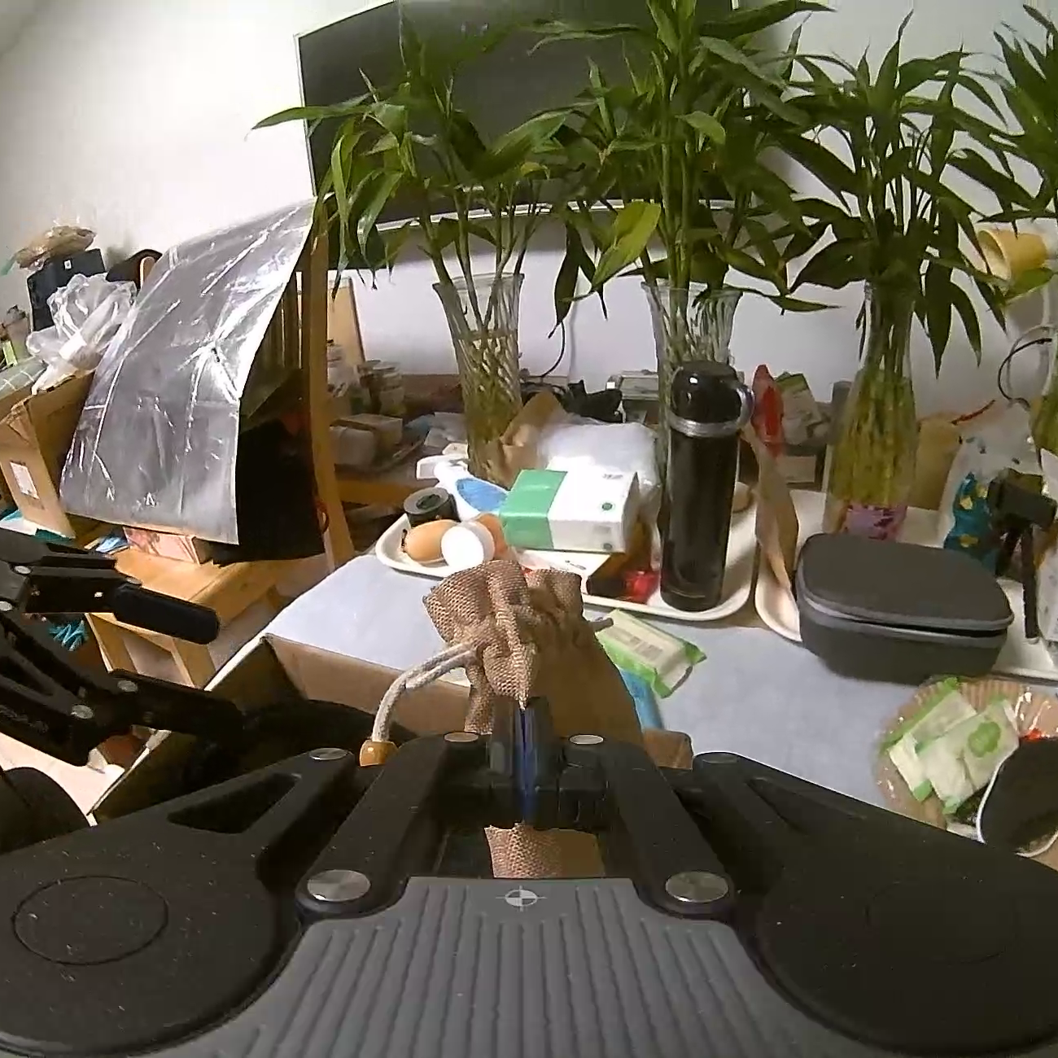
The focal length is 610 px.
**Question:** Looking at this photo directly, which side of the picture is the white tray at (x=1023, y=659) on, right or left?
**Answer:** Right

**Question:** Should the camera swing right or left to bring the black flask toward the centre of the view?
**Answer:** Right

